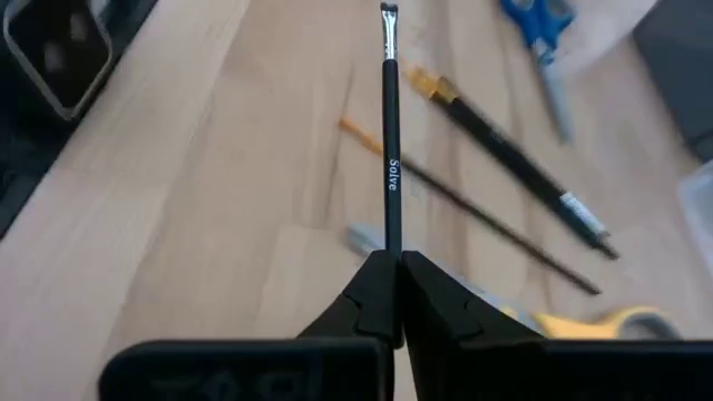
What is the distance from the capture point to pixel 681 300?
203 millimetres

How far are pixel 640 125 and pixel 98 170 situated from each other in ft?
1.19

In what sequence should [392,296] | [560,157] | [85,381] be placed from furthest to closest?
[560,157] → [85,381] → [392,296]

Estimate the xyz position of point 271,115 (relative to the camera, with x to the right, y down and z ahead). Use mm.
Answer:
(-45, -44, 183)

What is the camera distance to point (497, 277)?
174 mm

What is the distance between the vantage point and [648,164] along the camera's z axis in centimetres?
26.0

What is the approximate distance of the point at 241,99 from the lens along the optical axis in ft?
0.60

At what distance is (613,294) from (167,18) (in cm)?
28.5

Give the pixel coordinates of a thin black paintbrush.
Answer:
(391, 145)

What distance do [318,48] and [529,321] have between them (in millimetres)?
190

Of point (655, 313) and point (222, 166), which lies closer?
point (222, 166)

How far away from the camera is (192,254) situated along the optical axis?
0.454 feet

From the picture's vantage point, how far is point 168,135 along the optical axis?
6.30 inches

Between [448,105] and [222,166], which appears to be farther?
[448,105]

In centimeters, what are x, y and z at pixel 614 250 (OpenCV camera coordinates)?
(15.0, 2.8, 20.7)

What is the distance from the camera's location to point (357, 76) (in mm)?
215

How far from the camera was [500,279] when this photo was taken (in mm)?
174

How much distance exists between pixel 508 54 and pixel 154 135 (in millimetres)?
254
